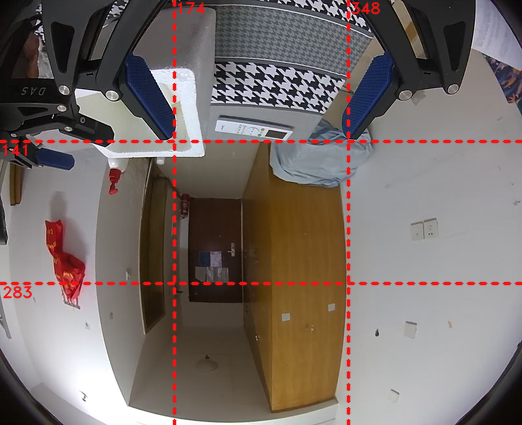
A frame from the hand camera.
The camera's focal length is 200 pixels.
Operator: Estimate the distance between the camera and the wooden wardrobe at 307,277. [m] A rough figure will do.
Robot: 1.3
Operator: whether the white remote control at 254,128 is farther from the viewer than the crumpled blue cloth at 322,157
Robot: nope
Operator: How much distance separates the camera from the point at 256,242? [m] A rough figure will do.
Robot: 2.0
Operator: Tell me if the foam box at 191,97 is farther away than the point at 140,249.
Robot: nope
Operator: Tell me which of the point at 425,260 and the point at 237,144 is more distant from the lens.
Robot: point at 237,144
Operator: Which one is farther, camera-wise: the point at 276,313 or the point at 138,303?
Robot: point at 138,303
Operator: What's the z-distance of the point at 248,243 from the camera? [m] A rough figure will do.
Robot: 2.9
